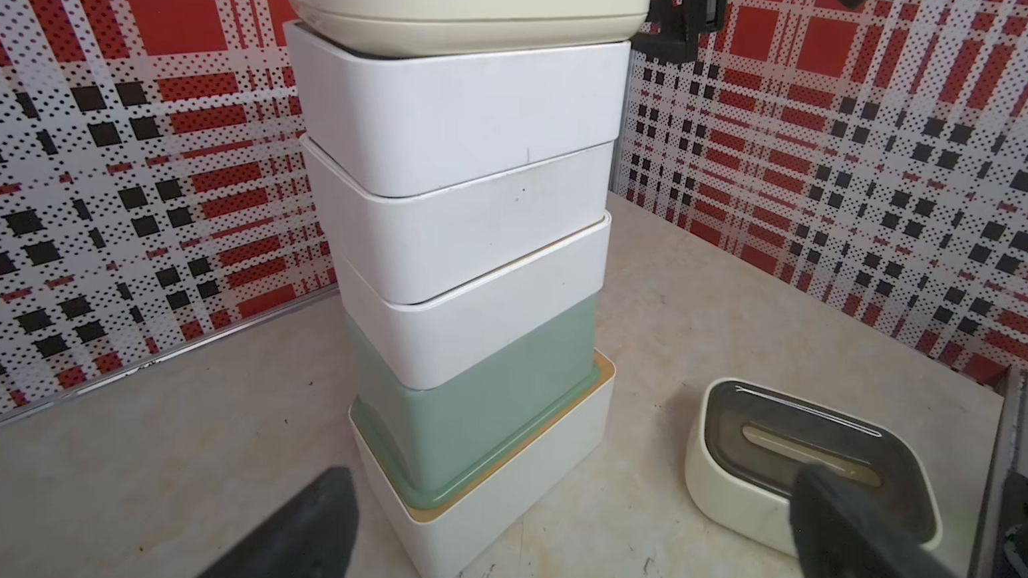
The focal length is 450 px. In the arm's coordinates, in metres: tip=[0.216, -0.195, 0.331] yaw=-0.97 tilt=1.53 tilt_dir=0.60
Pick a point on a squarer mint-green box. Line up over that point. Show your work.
Squarer mint-green box: at (480, 429)
Spot straight below the gripper: below the image
Offset right in the image ≈ -0.054 m
Offset up in the image ≈ 0.162 m
Image right, in the arm's axes = (cos(yaw), sin(yaw)) = (cos(-0.97), sin(-0.97)) = (0.565, -0.825)
Image up, in the arm's axes = (-sin(yaw), cos(yaw)) = (0.825, 0.565)
Move = offset right × image right + offset up × image up = -0.054 × (0.565, -0.825) + 0.162 × (0.825, 0.565) = (0.103, 0.136) m
Target = tip + move = (0.216, -0.195) + (0.103, 0.136) = (0.319, -0.059) m
Length of the move = √(0.103² + 0.136²) = 0.171 m
Lined up before the move (within 0.02 m)? 0.171 ≥ 0.02, so no
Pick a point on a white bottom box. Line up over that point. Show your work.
White bottom box: at (514, 505)
Spot straight below the gripper: below the image
Offset right in the image ≈ -0.031 m
Offset up in the image ≈ 0.172 m
Image right, in the arm's axes = (cos(yaw), sin(yaw)) = (cos(-0.97), sin(-0.97)) = (0.565, -0.825)
Image up, in the arm's axes = (-sin(yaw), cos(yaw)) = (0.825, 0.565)
Move = offset right × image right + offset up × image up = -0.031 × (0.565, -0.825) + 0.172 × (0.825, 0.565) = (0.124, 0.123) m
Target = tip + move = (0.216, -0.195) + (0.124, 0.123) = (0.340, -0.072) m
Length of the move = √(0.124² + 0.123²) = 0.175 m
Lined up before the move (within 0.02 m)? 0.175 ≥ 0.02, so no
